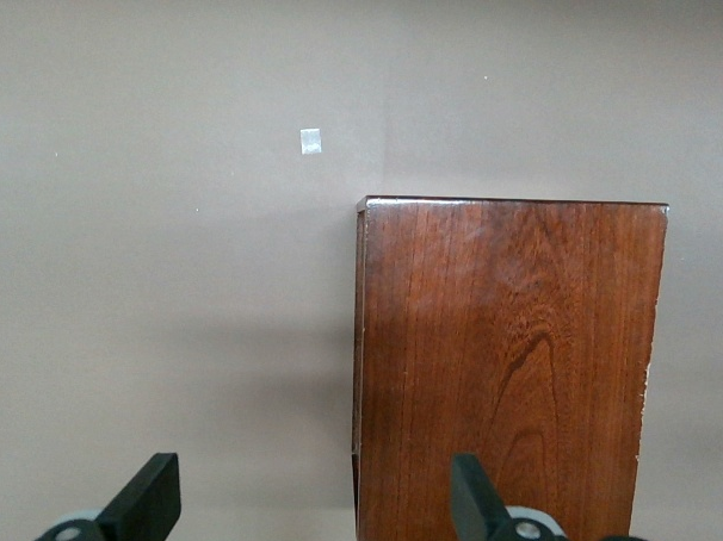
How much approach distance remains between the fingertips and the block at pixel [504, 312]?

23.5 cm.

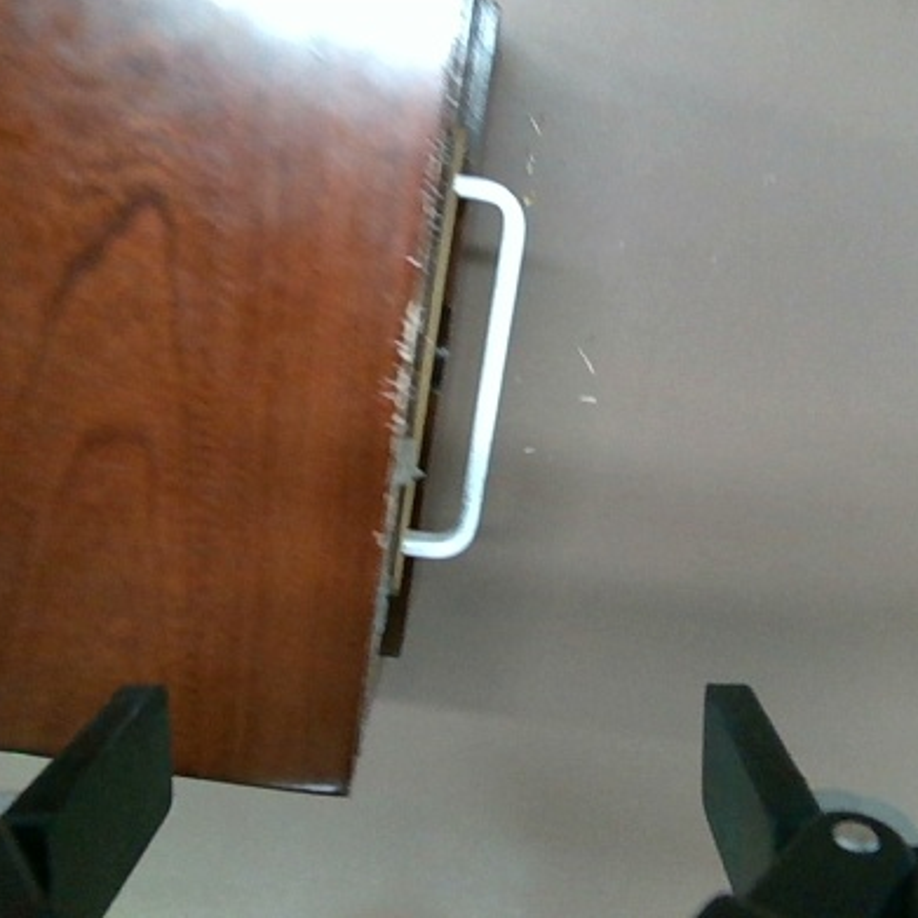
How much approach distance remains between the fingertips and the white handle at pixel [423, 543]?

24.3 cm.

